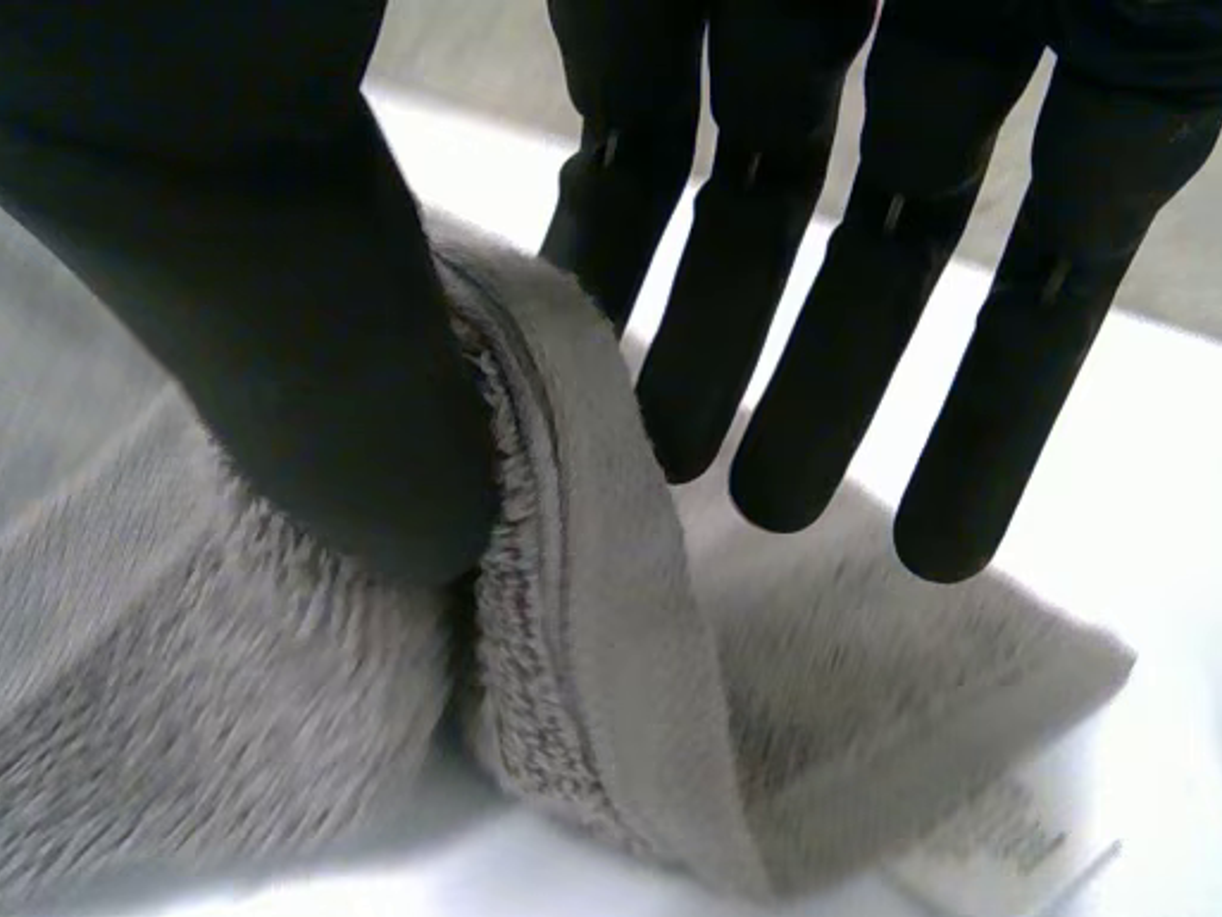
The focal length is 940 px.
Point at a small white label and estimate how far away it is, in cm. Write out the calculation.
Position in the image: (1011, 856)
Edge pixels: (977, 798), (1056, 900)
Apparent size = √((1056 − 977)² + (900 − 798)²) = 129 px
Actual size ≈ 2.2 cm
Depth = focal length × actual size ÷ apparent size = 940 × 2.2 ÷ 129 = 16.0 cm
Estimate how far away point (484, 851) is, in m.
0.153
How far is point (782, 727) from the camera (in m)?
0.190
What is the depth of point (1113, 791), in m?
0.190
